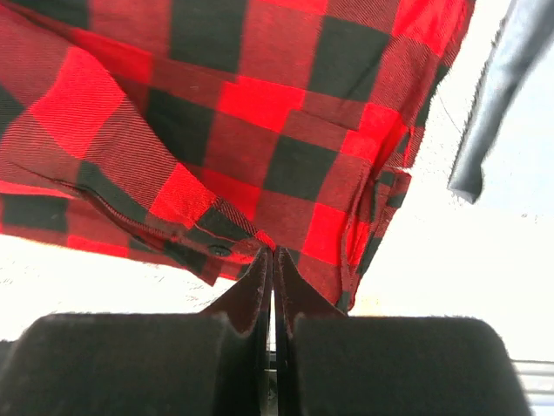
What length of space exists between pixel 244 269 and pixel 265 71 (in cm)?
13.7

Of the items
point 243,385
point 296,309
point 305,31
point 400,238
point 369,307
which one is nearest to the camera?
point 243,385

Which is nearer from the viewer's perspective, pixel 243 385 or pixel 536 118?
pixel 243 385

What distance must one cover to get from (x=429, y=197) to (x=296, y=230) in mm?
99

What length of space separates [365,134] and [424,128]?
0.138 ft

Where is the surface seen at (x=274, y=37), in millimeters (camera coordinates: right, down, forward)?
(-1, -95, 192)

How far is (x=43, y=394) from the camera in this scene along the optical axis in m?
0.030

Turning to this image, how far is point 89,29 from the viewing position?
186 mm

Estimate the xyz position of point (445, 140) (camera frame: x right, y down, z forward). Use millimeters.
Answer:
(112, -45, 227)

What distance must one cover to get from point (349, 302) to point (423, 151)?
122mm

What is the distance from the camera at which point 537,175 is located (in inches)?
8.65

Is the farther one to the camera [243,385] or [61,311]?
[61,311]

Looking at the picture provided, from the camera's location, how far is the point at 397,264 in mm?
272

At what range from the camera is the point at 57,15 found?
0.596 feet

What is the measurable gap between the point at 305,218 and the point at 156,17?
0.148 m

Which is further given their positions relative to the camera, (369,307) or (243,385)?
(369,307)

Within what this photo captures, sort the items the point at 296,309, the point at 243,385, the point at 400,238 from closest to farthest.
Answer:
the point at 243,385 < the point at 296,309 < the point at 400,238

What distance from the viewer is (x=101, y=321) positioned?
34 millimetres

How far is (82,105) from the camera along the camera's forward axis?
171 mm

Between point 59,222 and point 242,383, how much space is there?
0.744 ft

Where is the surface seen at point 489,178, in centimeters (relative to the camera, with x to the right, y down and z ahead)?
(13.7, -1.9, 21.8)

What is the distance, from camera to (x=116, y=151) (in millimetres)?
175

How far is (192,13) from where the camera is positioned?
0.186 m
